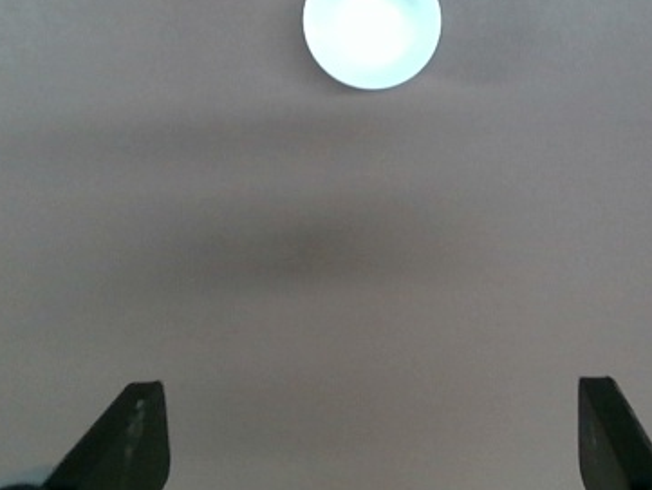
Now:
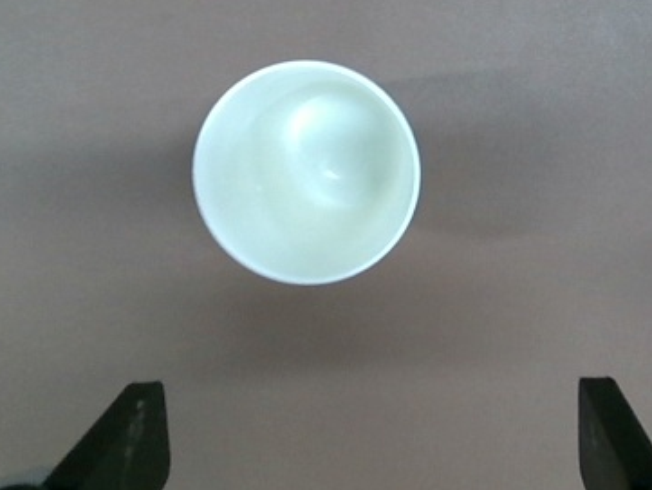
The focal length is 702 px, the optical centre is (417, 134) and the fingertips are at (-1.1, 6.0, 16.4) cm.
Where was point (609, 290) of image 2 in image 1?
[558, 121]
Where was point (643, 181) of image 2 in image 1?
[584, 47]
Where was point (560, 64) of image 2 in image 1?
out of view
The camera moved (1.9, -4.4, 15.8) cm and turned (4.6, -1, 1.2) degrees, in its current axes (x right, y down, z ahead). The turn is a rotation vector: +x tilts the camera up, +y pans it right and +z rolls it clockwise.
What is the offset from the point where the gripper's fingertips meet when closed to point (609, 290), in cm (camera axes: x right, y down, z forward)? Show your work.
In image 1: (558, 121)
Lens distortion: small
With the camera's turn undone = (558, 121) rotated by (-4.6, 1, -1.2) degrees = (571, 174)
Shift in y = 174 - 290 = -116 px
Pixels from centre = 174 - 134 = 40 px
Depth = (focal length * move down - pixels from centre * move ahead) / shift = (702 * (-4.4) - 40 * 15.8) / (-116) = (-3088.8 - 632) / (-116) = -3720.8 / (-116) = 32.1 cm
Right of the camera = (x - centre x) * depth / focal length = (609 - 417) * 32.1 / 702 = 8.8 cm
Down from the camera = (y - centre y) * depth / focal length = (290 - 134) * 32.1 / 702 = 7.1 cm
From the fingertips = (right, down, depth) - fingertips = (8.8, 7.1, 32.1) - (-1.1, 6.0, 16.4) = (9.9, 1.1, 15.7) cm
Would closing now pinch that exact spot? no
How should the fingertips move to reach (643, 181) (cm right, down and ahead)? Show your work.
In image 1: (584, 47)
Lens distortion: small
With the camera's turn undone = (584, 47) rotated by (-4.6, 1, -1.2) degrees = (595, 100)
Shift in y = 100 - 181 = -81 px
Pixels from centre = 100 - 134 = -34 px
Depth = (focal length * move down - pixels from centre * move ahead) / shift = (702 * (-4.4) - (-34) * 15.8) / (-81) = (-3088.8 - (-537.2)) / (-81) = -2551.6 / (-81) = 31.5 cm
Right of the camera = (x - centre x) * depth / focal length = (643 - 417) * 31.5 / 702 = 10.1 cm
Down from the camera = (y - centre y) * depth / focal length = (181 - 134) * 31.5 / 702 = 2.1 cm
From the fingertips = (right, down, depth) - fingertips = (10.1, 2.1, 31.5) - (-1.1, 6.0, 16.4) = (11.2, -3.9, 15.1) cm
Would closing now pinch that exact spot? no
